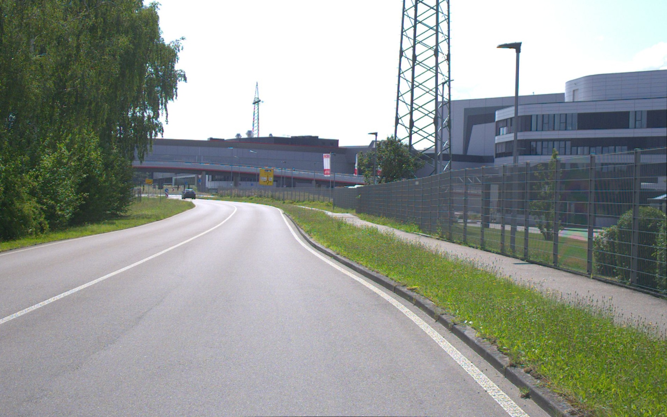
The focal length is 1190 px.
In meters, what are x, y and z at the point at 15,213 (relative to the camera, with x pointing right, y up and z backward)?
(-9.24, -0.26, -34.86)

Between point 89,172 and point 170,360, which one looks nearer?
point 170,360

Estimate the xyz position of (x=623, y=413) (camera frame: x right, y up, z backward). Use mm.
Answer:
(1819, -1292, -7419)

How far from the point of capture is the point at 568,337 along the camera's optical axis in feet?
33.7

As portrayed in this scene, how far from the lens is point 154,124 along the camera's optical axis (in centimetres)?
7095

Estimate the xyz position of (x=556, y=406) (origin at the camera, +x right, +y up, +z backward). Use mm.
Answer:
(1528, -1361, -8073)

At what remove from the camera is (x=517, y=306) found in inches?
562

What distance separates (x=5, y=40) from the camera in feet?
95.6

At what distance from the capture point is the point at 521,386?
922 cm

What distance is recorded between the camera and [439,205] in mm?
40801

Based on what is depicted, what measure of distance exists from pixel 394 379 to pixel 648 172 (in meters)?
9.55

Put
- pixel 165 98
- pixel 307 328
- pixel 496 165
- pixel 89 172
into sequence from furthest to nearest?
1. pixel 165 98
2. pixel 89 172
3. pixel 496 165
4. pixel 307 328

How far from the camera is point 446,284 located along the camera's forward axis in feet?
55.8

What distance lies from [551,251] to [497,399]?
15.8m

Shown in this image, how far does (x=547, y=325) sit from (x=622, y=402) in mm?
3974

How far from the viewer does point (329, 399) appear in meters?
8.69

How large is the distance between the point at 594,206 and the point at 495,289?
552cm

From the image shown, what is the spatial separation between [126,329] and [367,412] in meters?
5.39

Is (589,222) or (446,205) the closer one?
(589,222)

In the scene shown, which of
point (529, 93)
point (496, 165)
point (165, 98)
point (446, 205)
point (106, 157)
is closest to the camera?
point (529, 93)

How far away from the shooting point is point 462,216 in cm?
3530

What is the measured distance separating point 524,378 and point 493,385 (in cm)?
26

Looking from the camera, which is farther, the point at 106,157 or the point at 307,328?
the point at 106,157
